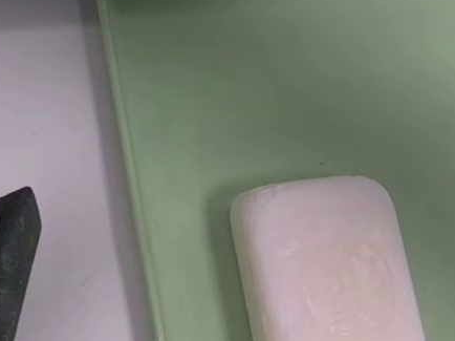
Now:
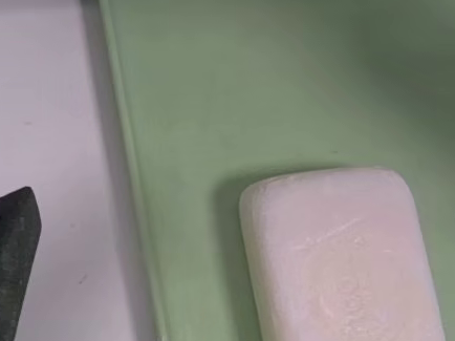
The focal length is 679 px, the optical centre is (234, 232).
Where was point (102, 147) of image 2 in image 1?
[101, 158]
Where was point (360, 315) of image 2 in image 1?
[344, 315]
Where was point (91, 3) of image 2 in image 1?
[93, 23]
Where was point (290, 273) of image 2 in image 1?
[279, 275]
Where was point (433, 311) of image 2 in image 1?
[413, 311]
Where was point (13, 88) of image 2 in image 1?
[17, 102]
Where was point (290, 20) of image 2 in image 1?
[279, 40]
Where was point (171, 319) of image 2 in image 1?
[166, 320]
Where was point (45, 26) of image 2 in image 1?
[48, 44]
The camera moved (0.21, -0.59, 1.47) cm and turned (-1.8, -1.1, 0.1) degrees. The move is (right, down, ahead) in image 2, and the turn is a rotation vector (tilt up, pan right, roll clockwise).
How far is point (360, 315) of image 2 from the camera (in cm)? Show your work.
Same point in image 1: (344, 315)
Lens distortion: small
Corrected for the turn = (344, 315) rotated by (1.8, 1.1, -0.1) degrees = (357, 293)
Disparity in y = 293 − 315 = -22 px
Pixels from centre = 293 − 232 = 61 px
Depth = (focal length × move down − pixels from centre × move ahead) ÷ disparity = (679 × (-0.59) − 61 × 1.47) ÷ (-22) = (-400.61 − 89.67) ÷ (-22) = -490.28 ÷ (-22) = 22.3 cm
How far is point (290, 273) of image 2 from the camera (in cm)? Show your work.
Same point in image 1: (279, 275)
Lens distortion: small
Corrected for the turn = (279, 275) rotated by (1.8, 1.1, -0.1) degrees = (292, 254)
Disparity in y = 254 − 273 = -19 px
Pixels from centre = 254 − 232 = 22 px
Depth = (focal length × move down − pixels from centre × move ahead) ÷ disparity = (679 × (-0.59) − 22 × 1.47) ÷ (-19) = (-400.61 − 32.34) ÷ (-19) = -432.95 ÷ (-19) = 22.8 cm
